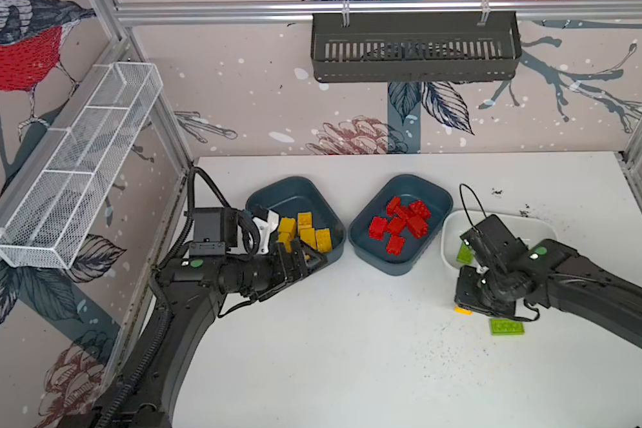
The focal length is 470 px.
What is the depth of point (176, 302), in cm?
54.4
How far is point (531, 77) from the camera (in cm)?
111.2
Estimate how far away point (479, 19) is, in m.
0.952
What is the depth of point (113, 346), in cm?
96.4
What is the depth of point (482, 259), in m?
0.699
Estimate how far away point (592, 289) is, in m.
0.552
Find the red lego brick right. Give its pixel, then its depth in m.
(417, 223), 1.078 m
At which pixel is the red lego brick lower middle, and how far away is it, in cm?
(417, 208), 111.2 cm
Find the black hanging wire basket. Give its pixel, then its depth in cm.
(346, 47), 97.4 cm
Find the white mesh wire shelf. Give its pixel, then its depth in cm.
(79, 162), 81.0 cm
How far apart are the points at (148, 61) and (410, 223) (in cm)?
70.1
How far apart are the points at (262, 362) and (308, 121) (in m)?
0.610
